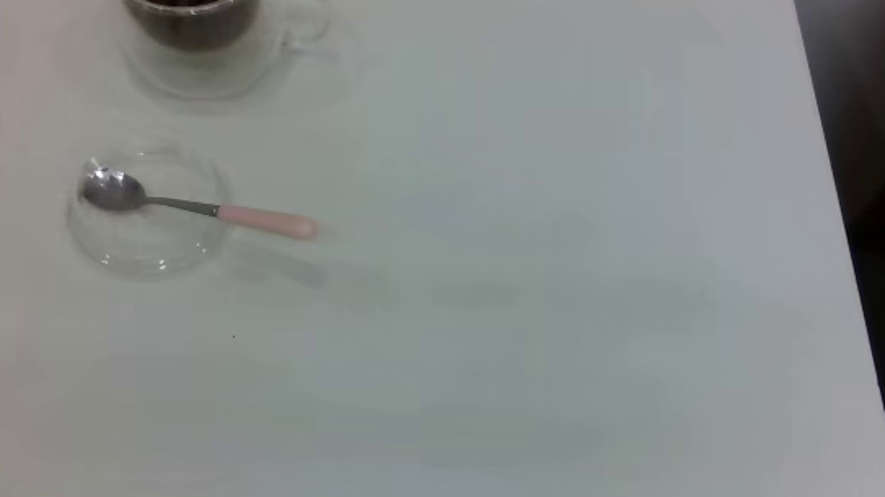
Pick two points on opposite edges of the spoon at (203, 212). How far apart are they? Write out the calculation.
Real size: about 13.2 cm
Edges: (81, 183), (311, 239)
Apparent size = sqrt((311 - 81)^2 + (239 - 183)^2) = 237 px
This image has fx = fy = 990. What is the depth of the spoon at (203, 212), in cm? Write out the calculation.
Distance = focal length * real size / apparent size = 990 * 13.2 / 237 = 55.1 cm
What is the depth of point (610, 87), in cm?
61.7
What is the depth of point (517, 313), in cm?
53.6
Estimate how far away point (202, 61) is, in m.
0.57
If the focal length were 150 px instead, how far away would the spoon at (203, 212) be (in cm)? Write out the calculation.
Distance = focal length * real size / apparent size = 150 * 13.2 / 237 = 8.4 cm
